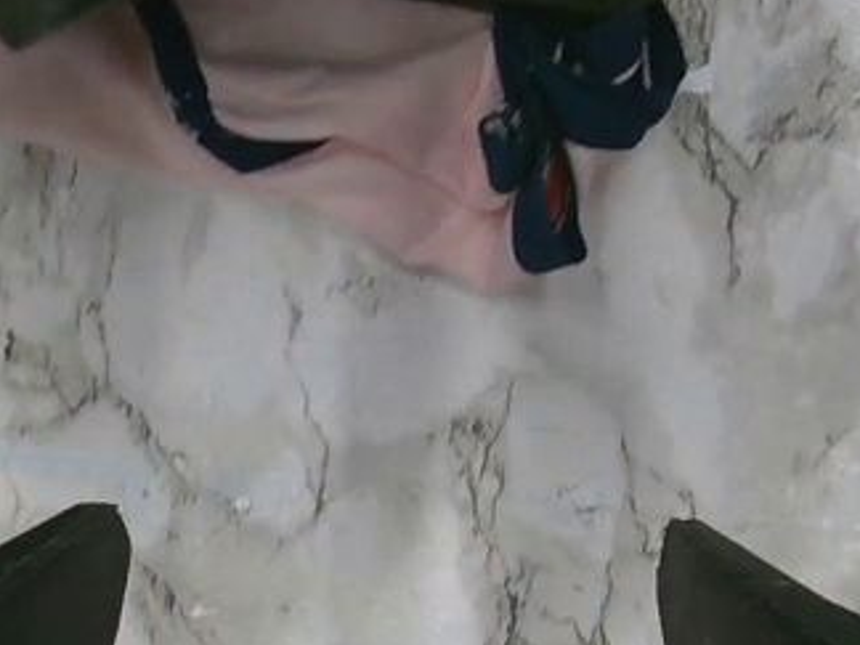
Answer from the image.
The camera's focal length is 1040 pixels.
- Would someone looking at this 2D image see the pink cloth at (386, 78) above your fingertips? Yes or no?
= yes
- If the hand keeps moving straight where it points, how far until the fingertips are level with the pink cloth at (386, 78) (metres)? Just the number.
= 0.106
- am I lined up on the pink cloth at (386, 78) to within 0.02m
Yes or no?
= yes
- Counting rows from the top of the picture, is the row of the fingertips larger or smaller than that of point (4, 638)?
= smaller
